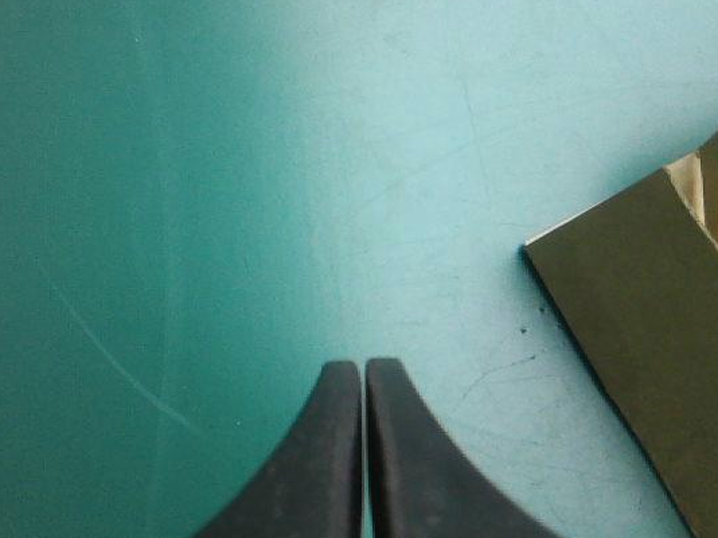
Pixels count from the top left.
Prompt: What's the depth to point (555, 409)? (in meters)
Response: 0.308m

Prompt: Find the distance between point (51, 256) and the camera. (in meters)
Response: 0.304m

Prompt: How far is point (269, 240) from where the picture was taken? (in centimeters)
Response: 31.2cm

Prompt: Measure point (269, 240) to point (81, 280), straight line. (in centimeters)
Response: 8.6cm

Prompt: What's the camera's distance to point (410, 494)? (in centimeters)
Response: 7.7cm

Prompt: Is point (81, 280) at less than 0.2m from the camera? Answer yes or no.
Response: No

